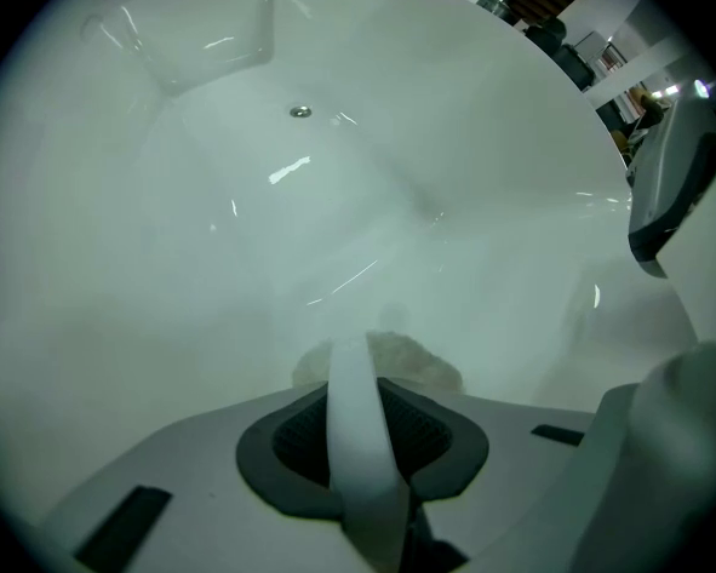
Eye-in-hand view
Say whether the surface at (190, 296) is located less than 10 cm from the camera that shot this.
Nope.

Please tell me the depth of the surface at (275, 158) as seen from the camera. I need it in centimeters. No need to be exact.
Somewhere near 36 cm.

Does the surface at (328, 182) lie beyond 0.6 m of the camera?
Nope.

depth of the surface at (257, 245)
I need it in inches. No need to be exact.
Estimated at 12 in.

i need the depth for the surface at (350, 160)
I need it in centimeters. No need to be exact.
I'd say 41 cm.

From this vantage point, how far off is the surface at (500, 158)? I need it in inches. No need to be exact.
Roughly 12 in.

